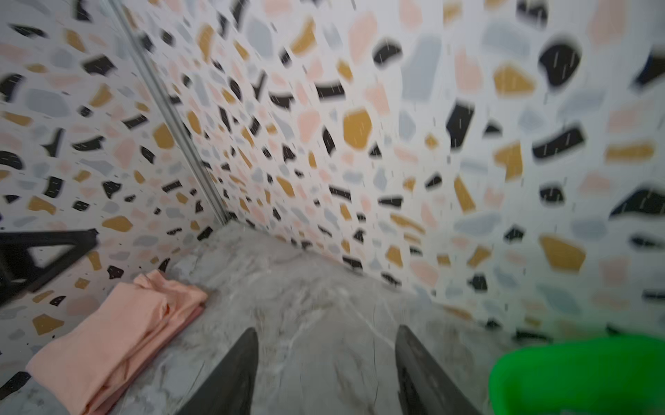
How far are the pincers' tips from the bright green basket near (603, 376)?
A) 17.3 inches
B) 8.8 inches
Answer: A)
